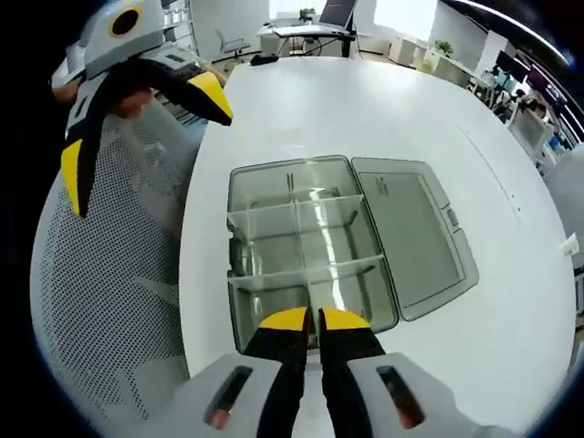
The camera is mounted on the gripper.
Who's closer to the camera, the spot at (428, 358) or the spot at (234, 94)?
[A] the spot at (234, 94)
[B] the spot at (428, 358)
B
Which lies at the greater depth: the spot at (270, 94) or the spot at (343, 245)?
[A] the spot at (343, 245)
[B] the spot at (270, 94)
B
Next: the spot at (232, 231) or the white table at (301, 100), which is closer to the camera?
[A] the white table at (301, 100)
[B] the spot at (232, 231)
B
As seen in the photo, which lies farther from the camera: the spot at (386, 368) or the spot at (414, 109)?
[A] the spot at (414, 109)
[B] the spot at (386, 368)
A
